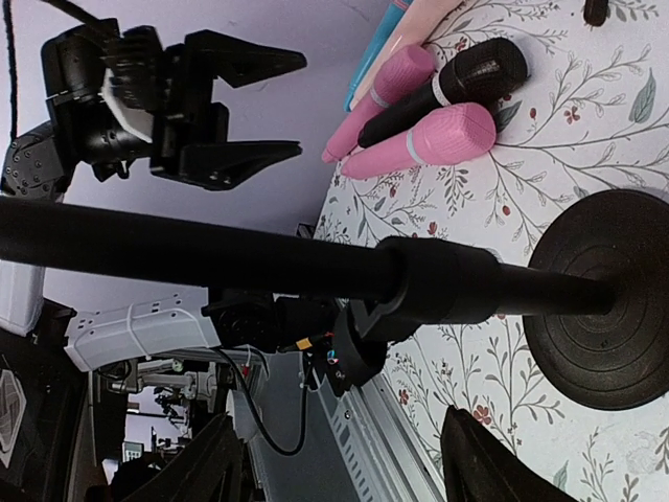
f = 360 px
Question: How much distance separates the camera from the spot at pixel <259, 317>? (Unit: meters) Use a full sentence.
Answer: The spot at pixel <259, 317> sits 0.374 meters from the camera.

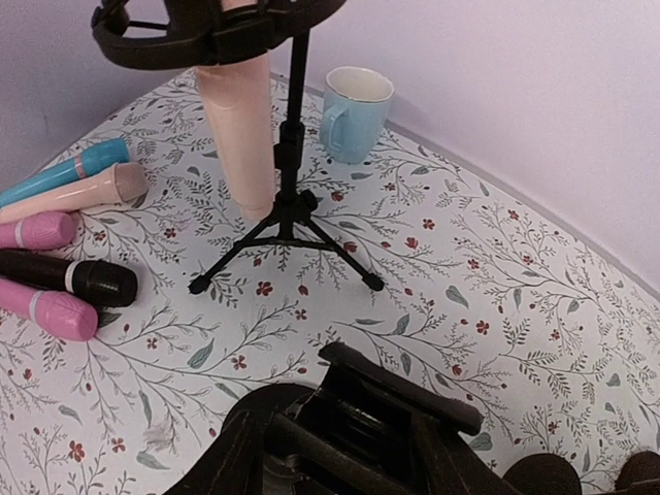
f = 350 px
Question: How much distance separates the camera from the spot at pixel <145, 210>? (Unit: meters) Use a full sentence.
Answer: The spot at pixel <145, 210> sits 0.377 meters from the camera.

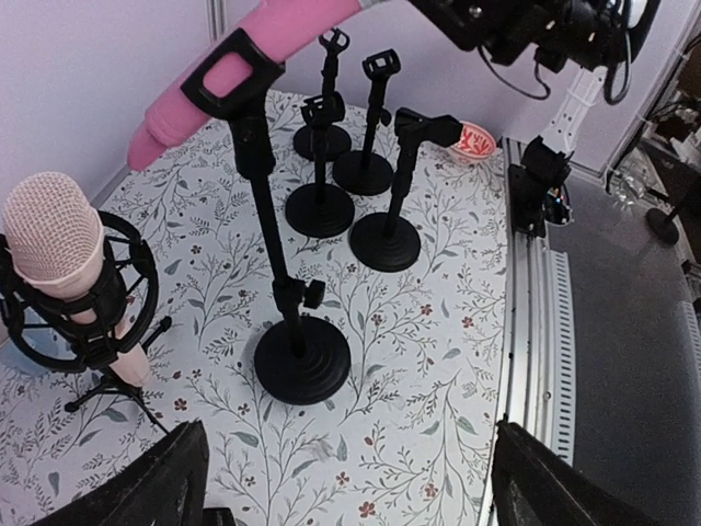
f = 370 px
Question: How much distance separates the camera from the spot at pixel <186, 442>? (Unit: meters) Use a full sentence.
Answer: The spot at pixel <186, 442> sits 0.082 meters from the camera.

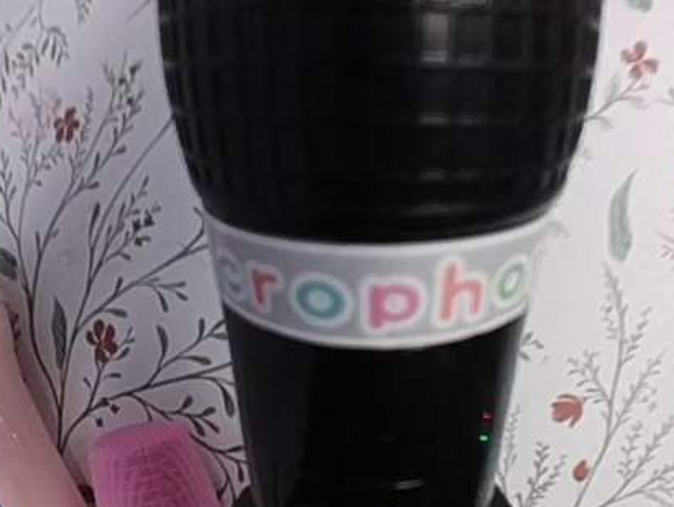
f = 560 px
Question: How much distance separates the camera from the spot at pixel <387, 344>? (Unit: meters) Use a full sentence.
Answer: The spot at pixel <387, 344> sits 0.046 meters from the camera.

